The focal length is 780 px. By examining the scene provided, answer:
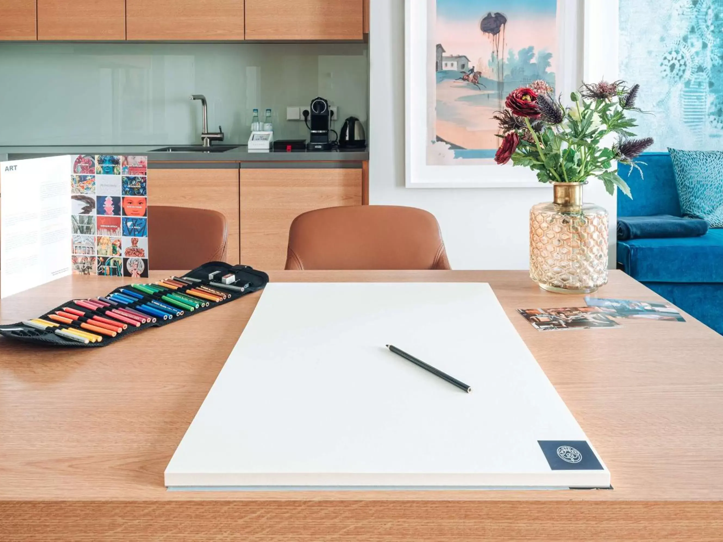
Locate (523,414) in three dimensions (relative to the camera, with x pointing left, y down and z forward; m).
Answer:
(-0.17, 0.15, 0.83)

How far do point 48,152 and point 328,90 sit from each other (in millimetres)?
1611

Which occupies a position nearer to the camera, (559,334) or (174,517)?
(174,517)

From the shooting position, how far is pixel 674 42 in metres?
4.68

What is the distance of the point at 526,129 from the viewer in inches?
57.8

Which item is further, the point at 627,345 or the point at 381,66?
the point at 381,66

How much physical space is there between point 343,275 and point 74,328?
645mm

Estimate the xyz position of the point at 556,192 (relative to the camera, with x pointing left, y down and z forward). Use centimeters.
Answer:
(-38, -15, 150)

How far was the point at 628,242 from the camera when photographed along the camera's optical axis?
3.74m

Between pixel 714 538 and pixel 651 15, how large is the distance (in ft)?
15.2

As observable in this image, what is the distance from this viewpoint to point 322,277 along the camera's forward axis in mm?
1657

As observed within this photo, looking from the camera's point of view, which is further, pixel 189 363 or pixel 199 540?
pixel 189 363

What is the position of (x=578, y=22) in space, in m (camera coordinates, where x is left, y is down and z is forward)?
(-1.02, -1.17, 3.64)

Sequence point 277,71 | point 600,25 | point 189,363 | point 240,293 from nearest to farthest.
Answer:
point 189,363
point 240,293
point 600,25
point 277,71

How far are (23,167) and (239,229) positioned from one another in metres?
2.58

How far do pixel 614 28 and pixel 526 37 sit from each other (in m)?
0.41

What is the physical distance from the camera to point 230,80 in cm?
461

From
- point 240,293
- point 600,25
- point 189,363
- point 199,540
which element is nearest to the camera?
point 199,540

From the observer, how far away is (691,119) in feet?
15.5

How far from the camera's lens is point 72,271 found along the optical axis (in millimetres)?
1652

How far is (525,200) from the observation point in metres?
3.78

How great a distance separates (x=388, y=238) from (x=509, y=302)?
0.76 meters

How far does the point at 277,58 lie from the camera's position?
4571 millimetres
